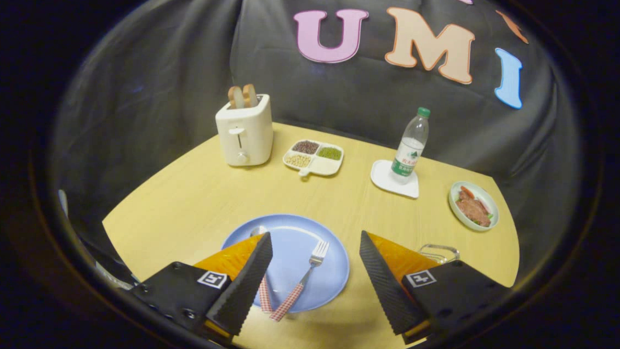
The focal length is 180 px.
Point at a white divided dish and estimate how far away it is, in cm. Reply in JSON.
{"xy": [323, 167], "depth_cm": 48.6}
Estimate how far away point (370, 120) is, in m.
0.673
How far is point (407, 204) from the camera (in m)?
0.391
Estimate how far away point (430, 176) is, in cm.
49.6
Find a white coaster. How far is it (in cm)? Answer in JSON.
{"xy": [381, 176], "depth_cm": 48.1}
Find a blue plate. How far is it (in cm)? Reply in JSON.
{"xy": [296, 231], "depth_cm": 30.4}
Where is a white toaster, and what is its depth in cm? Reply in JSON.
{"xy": [244, 124], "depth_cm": 40.1}
